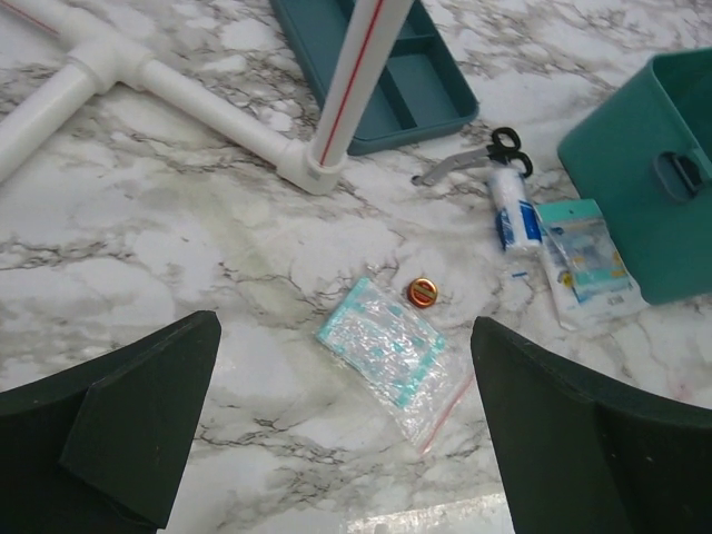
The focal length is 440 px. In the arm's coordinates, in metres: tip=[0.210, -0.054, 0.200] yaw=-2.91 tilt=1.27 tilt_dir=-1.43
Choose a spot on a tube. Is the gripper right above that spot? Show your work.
Tube: pixel (38, 117)
Where the gripper would land: (278, 390)
Offset right in the image ≈ -0.185 m
Offset up in the image ≈ 0.177 m
Image right, in the arm's axes = (cos(yaw), sin(yaw)) = (cos(-2.91), sin(-2.91)) = (-0.973, -0.230)
Image up, in the arm's axes = (-sin(yaw), cos(yaw)) = (0.230, -0.973)
Move = offset right · image right + offset up · image up = -0.185 · (-0.973, -0.230) + 0.177 · (0.230, -0.973) = (0.221, -0.130) m
Goal = tip + move = (0.210, -0.054) + (0.221, -0.130) = (0.431, -0.184) m
Distance to move = √(0.221² + (-0.130)²) = 0.256 m
Lined up (within 0.02 m)? 0.256 ≥ 0.02, so no
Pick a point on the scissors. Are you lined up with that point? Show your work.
Scissors: pixel (503, 150)
Where the gripper would land: (278, 390)
Offset right in the image ≈ 0.216 m
Offset up in the image ≈ 0.250 m
Image right, in the arm's axes = (cos(yaw), sin(yaw)) = (cos(-2.91), sin(-2.91)) = (-0.973, -0.230)
Image up, in the arm's axes = (-sin(yaw), cos(yaw)) = (0.230, -0.973)
Move = offset right · image right + offset up · image up = 0.216 · (-0.973, -0.230) + 0.250 · (0.230, -0.973) = (-0.153, -0.293) m
Goal = tip + move = (0.210, -0.054) + (-0.153, -0.293) = (0.057, -0.347) m
Distance to move = √((-0.153)² + (-0.293)²) = 0.331 m
Lined up (within 0.02 m)? 0.331 ≥ 0.02, so no
